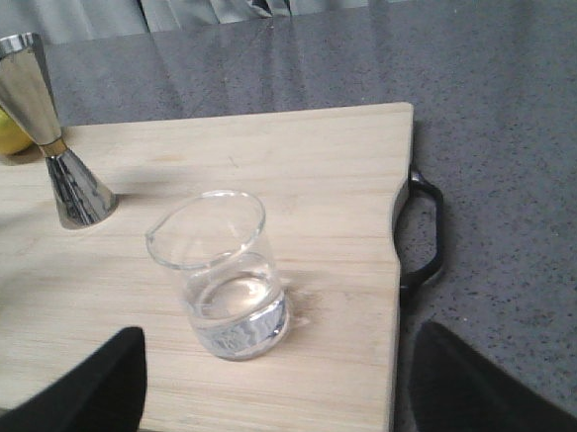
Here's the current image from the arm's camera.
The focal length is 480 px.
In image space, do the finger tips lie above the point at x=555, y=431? yes
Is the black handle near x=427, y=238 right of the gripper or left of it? right
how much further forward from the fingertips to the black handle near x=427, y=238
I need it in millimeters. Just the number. 156
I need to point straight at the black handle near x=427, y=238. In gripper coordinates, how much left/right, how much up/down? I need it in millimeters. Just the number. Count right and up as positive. 82, -32
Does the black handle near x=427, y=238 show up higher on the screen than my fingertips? yes
